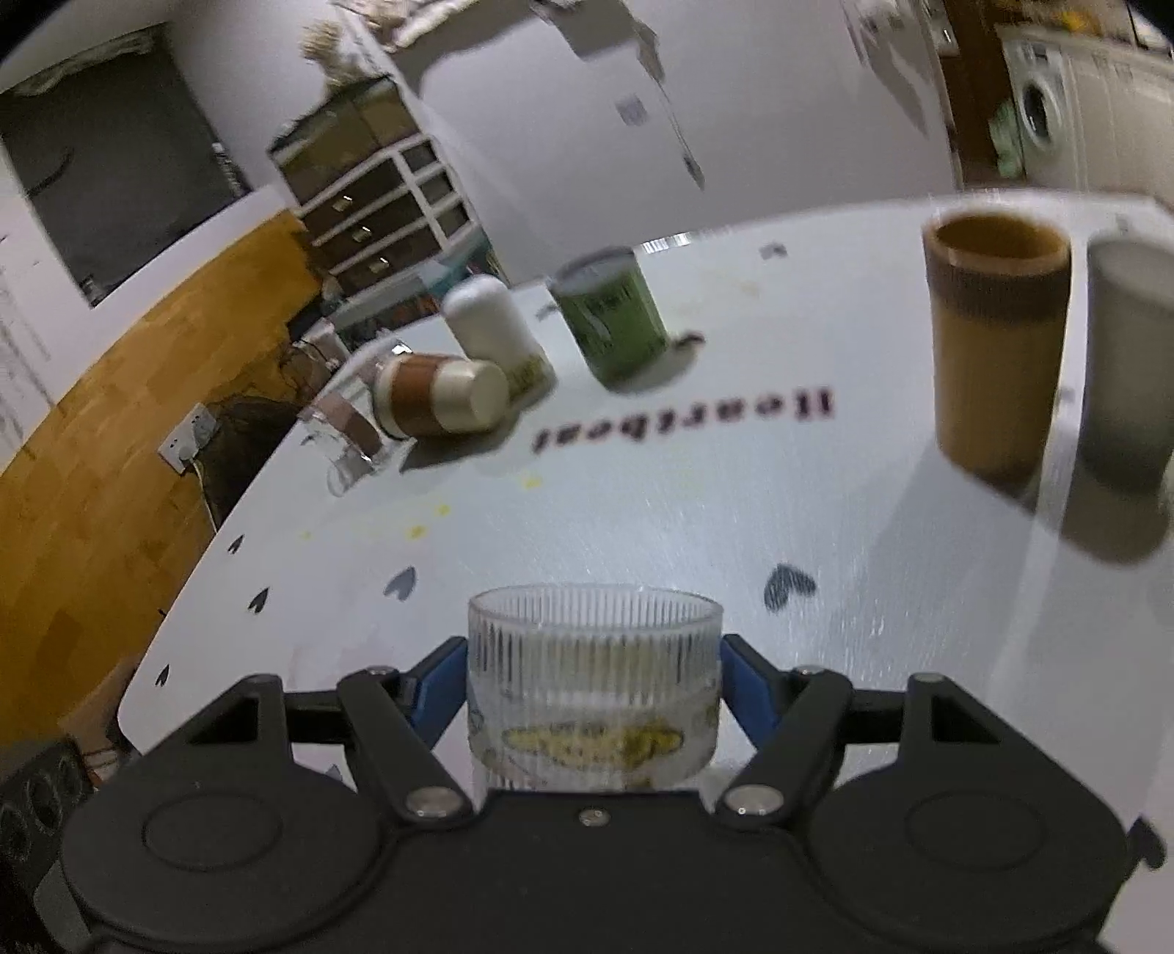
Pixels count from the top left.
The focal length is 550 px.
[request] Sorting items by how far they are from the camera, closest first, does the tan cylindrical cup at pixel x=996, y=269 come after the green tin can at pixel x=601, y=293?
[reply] no
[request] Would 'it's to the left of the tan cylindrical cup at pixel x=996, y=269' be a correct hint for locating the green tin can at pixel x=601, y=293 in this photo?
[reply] yes
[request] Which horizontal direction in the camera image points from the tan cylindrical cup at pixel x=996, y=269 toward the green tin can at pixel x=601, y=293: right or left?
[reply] left
